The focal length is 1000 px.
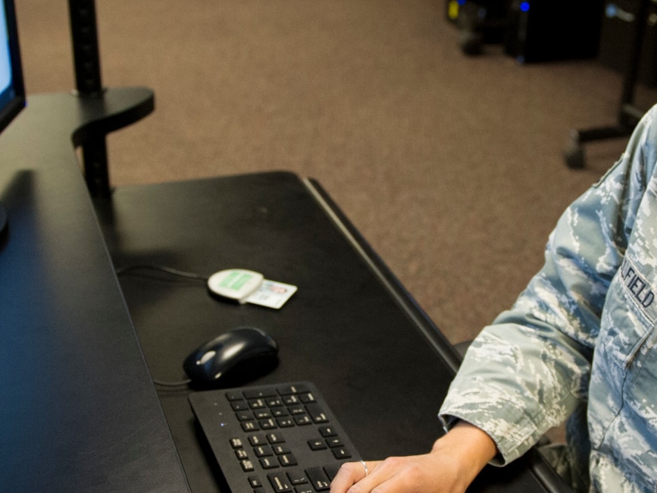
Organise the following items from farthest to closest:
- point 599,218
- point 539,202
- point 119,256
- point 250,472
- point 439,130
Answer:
point 439,130
point 539,202
point 119,256
point 599,218
point 250,472

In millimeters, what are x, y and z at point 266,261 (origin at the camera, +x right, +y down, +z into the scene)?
(-76, 18, 1257)

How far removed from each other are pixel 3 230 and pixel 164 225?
25 cm

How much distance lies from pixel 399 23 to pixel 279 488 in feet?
13.5

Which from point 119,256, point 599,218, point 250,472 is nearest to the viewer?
point 250,472

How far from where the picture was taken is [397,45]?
14.6ft

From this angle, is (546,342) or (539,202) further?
(539,202)

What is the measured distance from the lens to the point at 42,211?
120cm

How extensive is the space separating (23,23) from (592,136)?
2773 millimetres

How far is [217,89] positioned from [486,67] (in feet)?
3.73

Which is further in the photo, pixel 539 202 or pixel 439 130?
pixel 439 130

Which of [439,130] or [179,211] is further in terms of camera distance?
[439,130]

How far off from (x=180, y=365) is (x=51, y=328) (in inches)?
5.6

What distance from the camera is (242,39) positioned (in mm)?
4497

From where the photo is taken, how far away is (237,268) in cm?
124

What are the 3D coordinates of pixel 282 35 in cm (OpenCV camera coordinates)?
(-21, -96, 457)

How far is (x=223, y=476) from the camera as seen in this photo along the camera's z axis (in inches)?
34.6

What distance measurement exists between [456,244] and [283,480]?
1942 mm

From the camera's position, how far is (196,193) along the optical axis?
144cm

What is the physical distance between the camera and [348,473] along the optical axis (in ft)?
2.75

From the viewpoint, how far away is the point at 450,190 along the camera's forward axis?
10.1ft

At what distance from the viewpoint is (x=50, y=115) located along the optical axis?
1447 mm

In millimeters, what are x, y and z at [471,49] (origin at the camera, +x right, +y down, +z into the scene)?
(620, -850, 4272)
